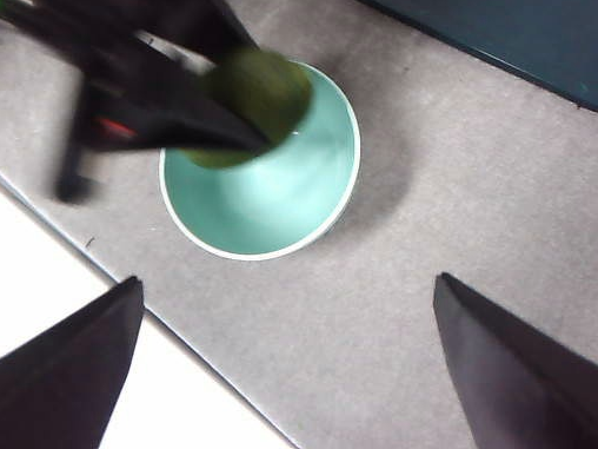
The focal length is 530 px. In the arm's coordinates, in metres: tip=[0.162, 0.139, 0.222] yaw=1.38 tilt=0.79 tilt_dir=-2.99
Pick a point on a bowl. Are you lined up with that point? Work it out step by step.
Bowl: pixel (279, 203)
Where the gripper would land if lowered vertically: (398, 338)
Error right in the image ~ -0.069 m
Error up in the image ~ 0.082 m
Image right, in the arm's axes = (cos(yaw), sin(yaw)) = (cos(1.38), sin(1.38)) = (0.190, 0.982)
Image up, in the arm's axes = (-sin(yaw), cos(yaw)) = (-0.982, 0.190)
Move = error right * image right + error up * image up = -0.069 * (0.190, 0.982) + 0.082 * (-0.982, 0.190) = (-0.094, -0.052) m
Target = tip + move = (0.162, 0.139) + (-0.094, -0.052) = (0.068, 0.087) m
Distance to move = sqrt((-0.094)**2 + (-0.052)**2) = 0.107 m
Lined up (within 0.02 m)? 0.107 >= 0.02, so no
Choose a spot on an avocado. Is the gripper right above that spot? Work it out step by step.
Avocado: pixel (257, 96)
Where the gripper would land if lowered vertically: (398, 338)
Error right in the image ~ -0.040 m
Error up in the image ~ 0.094 m
Image right, in the arm's axes = (cos(yaw), sin(yaw)) = (cos(1.38), sin(1.38)) = (0.190, 0.982)
Image up, in the arm's axes = (-sin(yaw), cos(yaw)) = (-0.982, 0.190)
Move = error right * image right + error up * image up = -0.040 * (0.190, 0.982) + 0.094 * (-0.982, 0.190) = (-0.100, -0.021) m
Target = tip + move = (0.162, 0.139) + (-0.100, -0.021) = (0.062, 0.118) m
Distance to move = sqrt((-0.100)**2 + (-0.021)**2) = 0.102 m
Lined up (within 0.02 m)? 0.102 >= 0.02, so no
